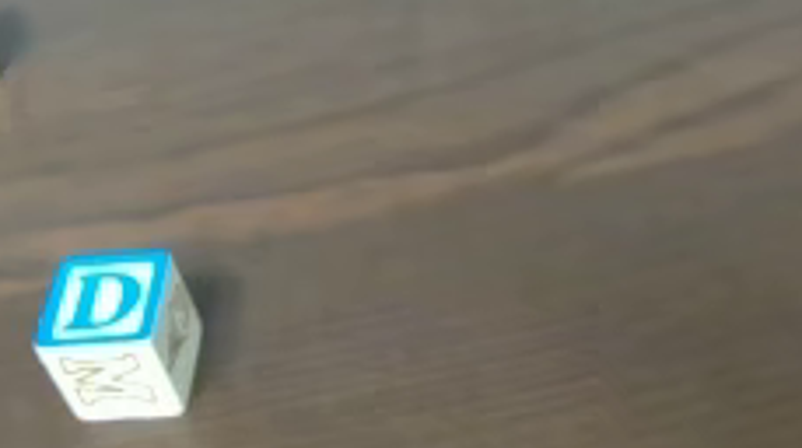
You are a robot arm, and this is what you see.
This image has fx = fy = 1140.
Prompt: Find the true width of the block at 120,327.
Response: Around 4.1 cm, I'd say.

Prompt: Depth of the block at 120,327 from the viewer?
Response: Around 26.9 cm.

